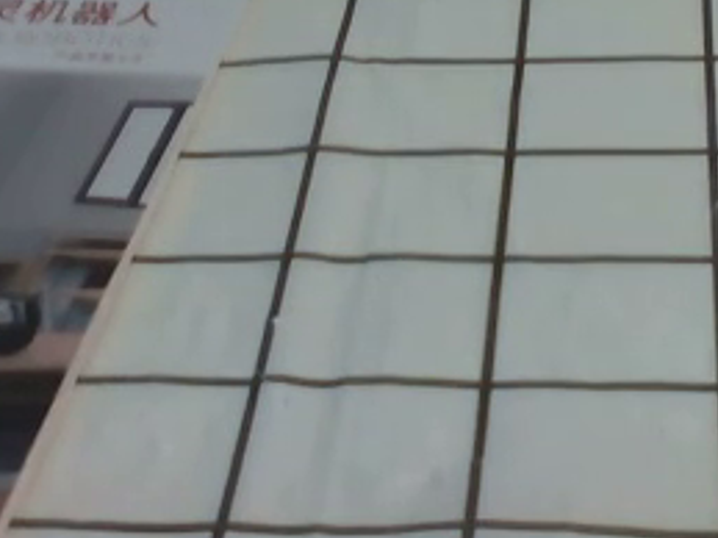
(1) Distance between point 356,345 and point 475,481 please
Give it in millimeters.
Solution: Approximately 47 mm
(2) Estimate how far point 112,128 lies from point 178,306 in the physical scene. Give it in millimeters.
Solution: Approximately 69 mm
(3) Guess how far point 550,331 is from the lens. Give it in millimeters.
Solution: Approximately 355 mm
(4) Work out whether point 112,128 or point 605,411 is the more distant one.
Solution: Point 112,128
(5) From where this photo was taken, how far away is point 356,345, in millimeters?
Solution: Approximately 358 mm
